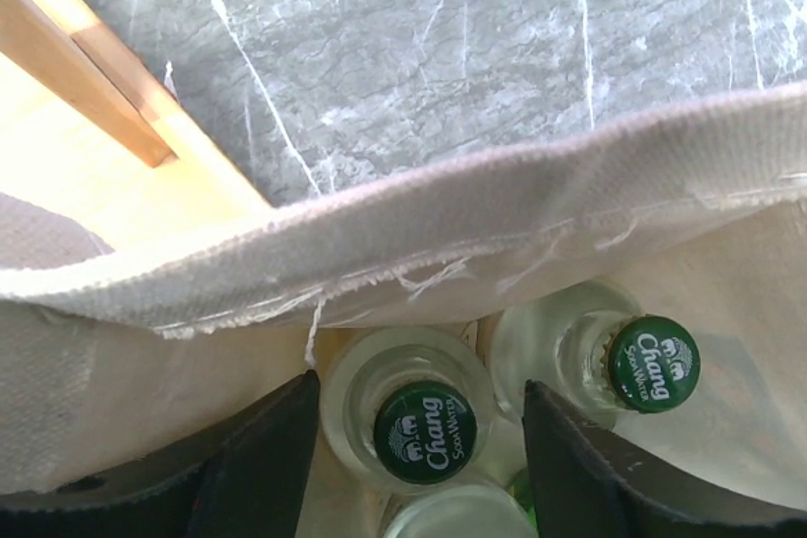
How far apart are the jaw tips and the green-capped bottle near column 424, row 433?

Approx. 1.6 cm.

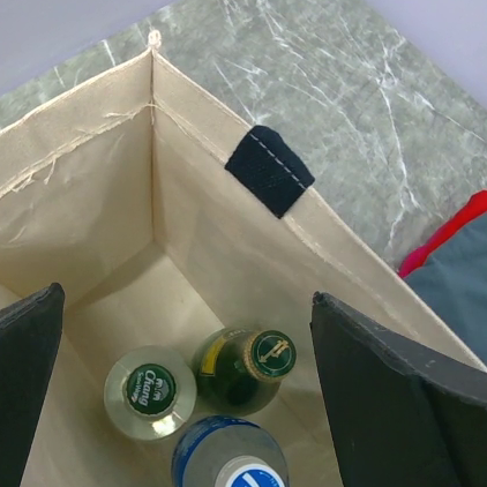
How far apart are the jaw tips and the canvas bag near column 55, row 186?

Approx. 11.7 cm.

